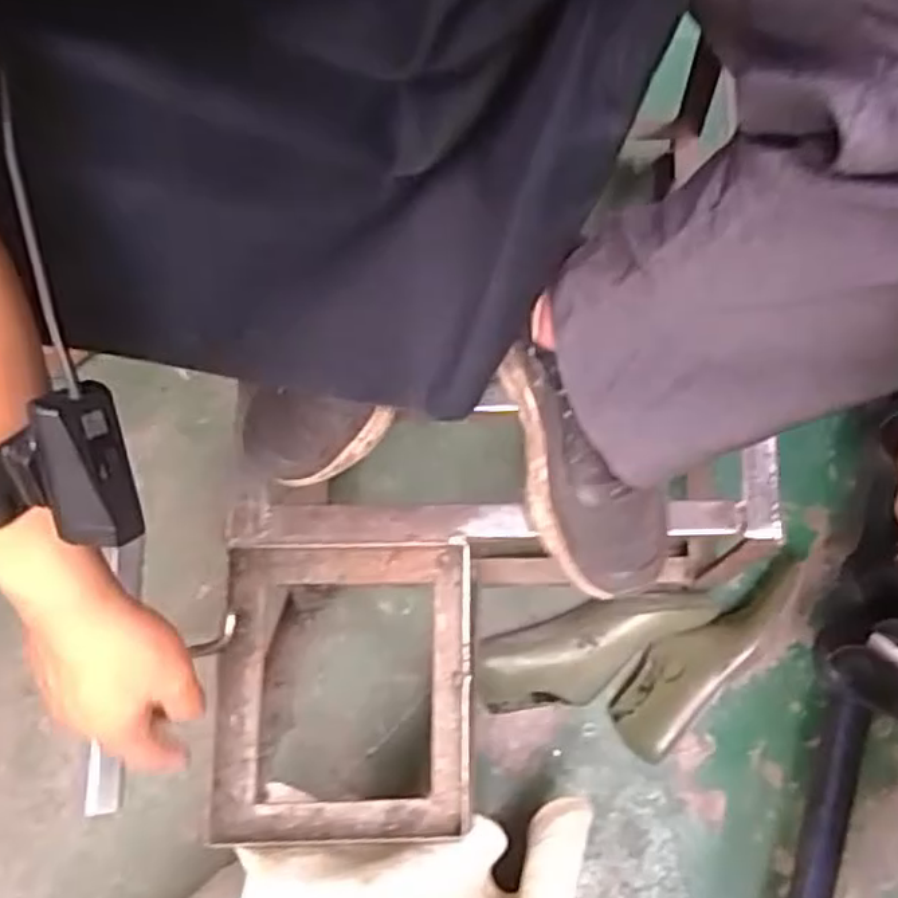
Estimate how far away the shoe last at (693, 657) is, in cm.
90.3
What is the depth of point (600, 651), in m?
0.85
